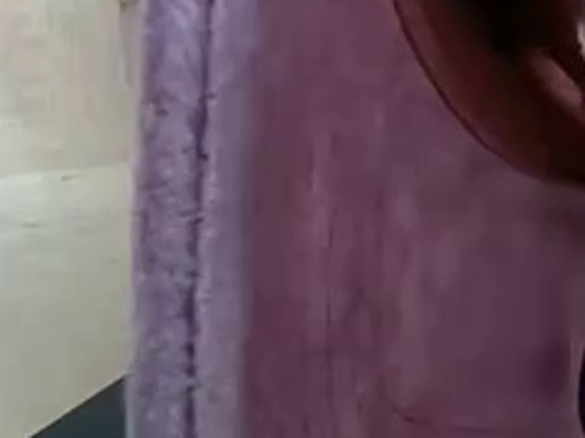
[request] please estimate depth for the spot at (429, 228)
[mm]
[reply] 99
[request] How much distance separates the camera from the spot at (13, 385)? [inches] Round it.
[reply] 4
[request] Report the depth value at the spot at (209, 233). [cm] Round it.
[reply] 6
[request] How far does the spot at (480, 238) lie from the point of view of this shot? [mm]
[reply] 104
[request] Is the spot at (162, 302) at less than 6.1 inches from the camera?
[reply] yes
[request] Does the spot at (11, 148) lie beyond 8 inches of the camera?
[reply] no
